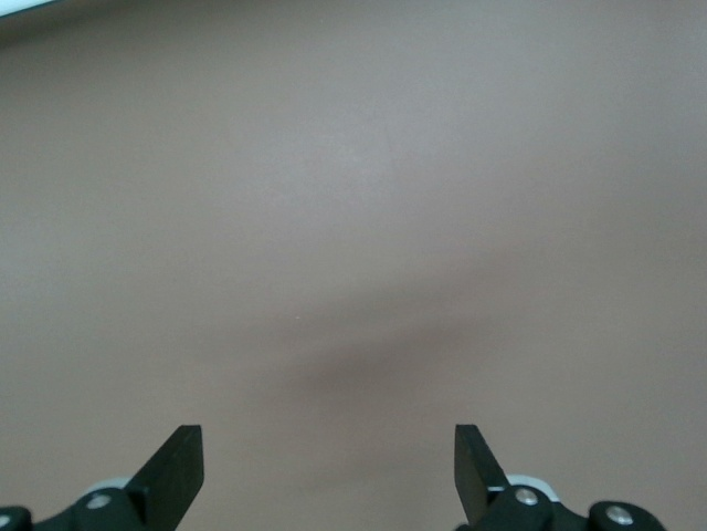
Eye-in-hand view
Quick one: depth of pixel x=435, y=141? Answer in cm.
It's 54.2 cm away.

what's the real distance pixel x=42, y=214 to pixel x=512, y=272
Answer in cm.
62.3 cm or so.

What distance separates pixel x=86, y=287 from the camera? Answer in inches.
The depth is 22.5 in.

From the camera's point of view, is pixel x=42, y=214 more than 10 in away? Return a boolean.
true

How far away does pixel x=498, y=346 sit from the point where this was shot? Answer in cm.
I'd say 57.3 cm.

